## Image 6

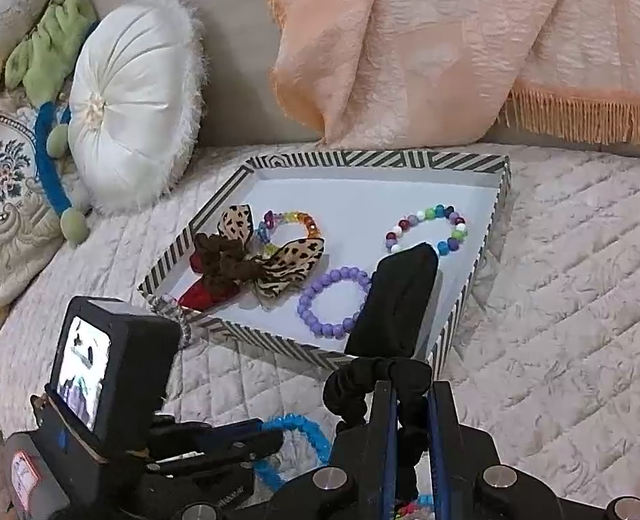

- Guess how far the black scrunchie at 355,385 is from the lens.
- 140 mm
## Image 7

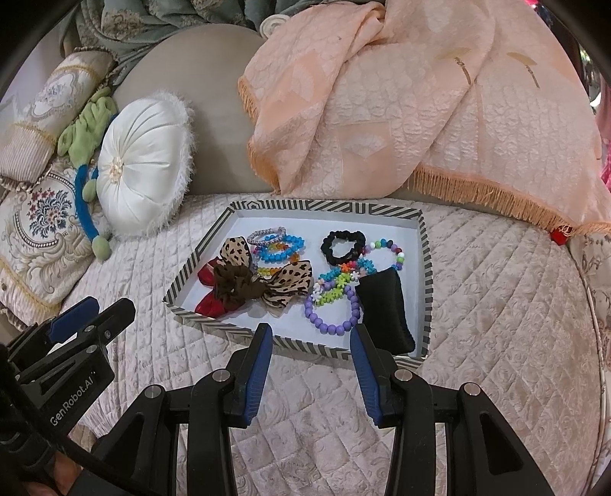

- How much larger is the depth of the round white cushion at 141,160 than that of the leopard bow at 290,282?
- 84 mm
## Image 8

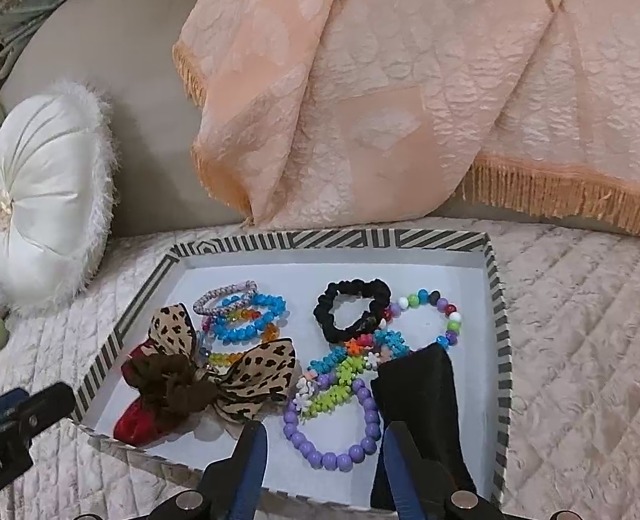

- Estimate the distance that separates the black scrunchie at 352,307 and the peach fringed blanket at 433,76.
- 227 mm
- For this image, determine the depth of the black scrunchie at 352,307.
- 295 mm
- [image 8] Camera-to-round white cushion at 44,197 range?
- 386 mm
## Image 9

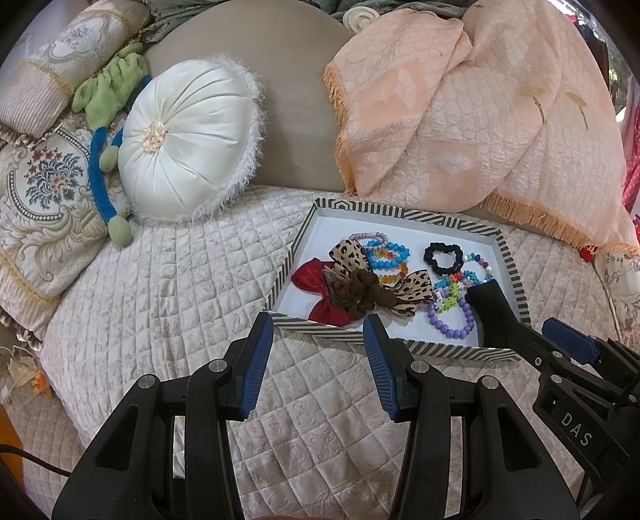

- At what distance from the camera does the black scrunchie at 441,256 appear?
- 348 mm
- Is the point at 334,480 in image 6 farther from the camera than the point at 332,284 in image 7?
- no
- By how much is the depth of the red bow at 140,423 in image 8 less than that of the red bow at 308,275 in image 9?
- 90 mm
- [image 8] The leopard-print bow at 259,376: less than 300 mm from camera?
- yes
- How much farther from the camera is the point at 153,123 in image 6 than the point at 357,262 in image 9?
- 291 mm
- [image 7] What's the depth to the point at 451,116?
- 252 mm
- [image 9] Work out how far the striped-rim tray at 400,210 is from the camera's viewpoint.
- 377 mm
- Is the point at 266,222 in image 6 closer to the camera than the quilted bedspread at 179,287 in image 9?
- no
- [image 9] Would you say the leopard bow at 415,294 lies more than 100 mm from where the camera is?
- yes
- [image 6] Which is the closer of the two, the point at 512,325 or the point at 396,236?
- the point at 512,325
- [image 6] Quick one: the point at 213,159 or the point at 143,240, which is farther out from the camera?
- the point at 213,159
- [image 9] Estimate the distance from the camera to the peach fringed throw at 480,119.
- 310 mm
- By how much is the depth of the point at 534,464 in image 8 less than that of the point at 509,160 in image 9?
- 145 mm
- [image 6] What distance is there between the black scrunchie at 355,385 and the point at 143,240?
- 532 mm
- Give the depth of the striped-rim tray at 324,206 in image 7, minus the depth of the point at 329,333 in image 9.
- 109 mm
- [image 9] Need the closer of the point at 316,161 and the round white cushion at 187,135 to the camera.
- the round white cushion at 187,135
